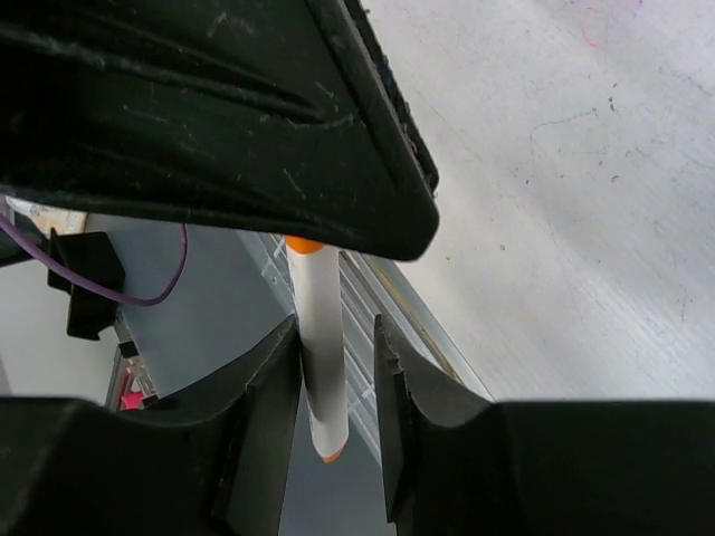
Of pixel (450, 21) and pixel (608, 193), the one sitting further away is pixel (450, 21).
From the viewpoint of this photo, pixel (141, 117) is 70 mm away.
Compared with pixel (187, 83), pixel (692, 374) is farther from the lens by 131 mm.
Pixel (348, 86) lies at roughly 69 mm from the camera.
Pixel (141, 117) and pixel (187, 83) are 12 mm apart.
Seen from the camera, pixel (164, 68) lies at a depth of 63 mm.
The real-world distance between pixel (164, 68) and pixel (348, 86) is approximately 27 mm.
